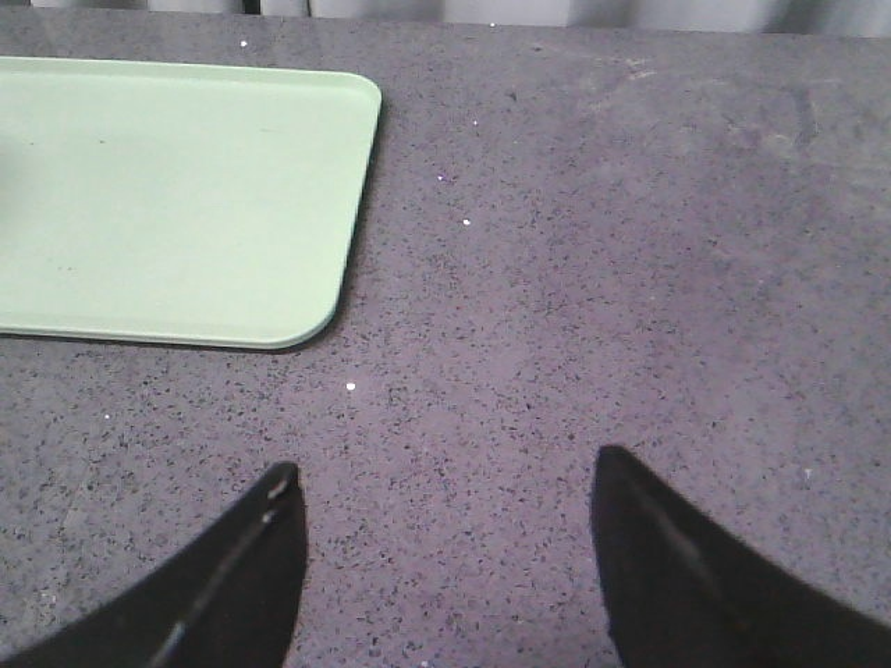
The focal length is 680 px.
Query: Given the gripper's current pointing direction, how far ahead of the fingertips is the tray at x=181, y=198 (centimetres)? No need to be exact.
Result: Around 35 cm
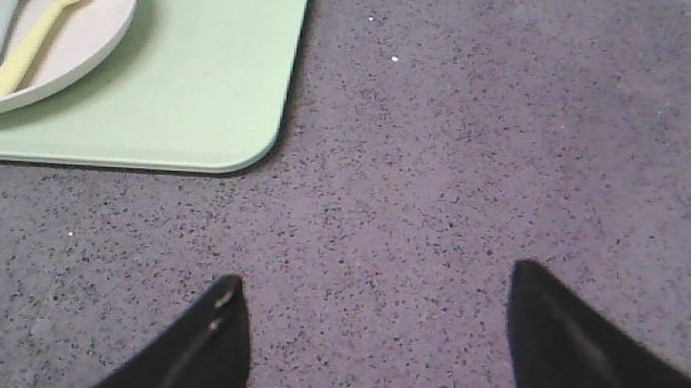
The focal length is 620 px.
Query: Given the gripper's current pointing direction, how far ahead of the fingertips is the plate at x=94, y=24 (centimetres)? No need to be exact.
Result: Around 37 cm
